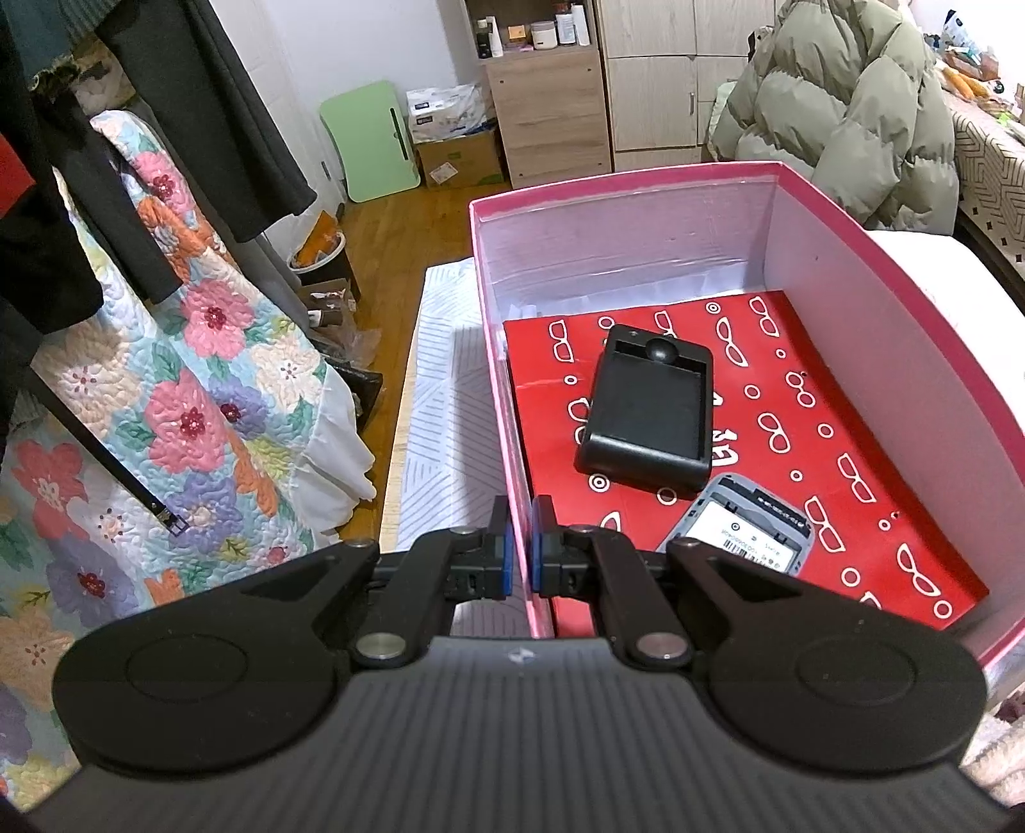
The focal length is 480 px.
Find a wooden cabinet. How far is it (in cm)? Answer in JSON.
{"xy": [551, 109], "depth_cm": 167.0}
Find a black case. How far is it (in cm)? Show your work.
Location: (647, 417)
Endpoints: (590, 397), (713, 430)
Size in pixels = √((713 − 590)² + (430 − 397)²) = 127 px
Physical size ≈ 6.1 cm
Distance from the camera = focal length × physical size / size in pixels = 480 × 6.1 / 127 = 23.1 cm
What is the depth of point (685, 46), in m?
1.416
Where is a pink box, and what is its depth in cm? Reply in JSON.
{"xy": [897, 270], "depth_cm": 16.9}
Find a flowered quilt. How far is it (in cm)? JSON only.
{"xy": [193, 398], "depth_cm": 58.6}
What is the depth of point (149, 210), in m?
0.590
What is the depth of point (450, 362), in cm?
27.5
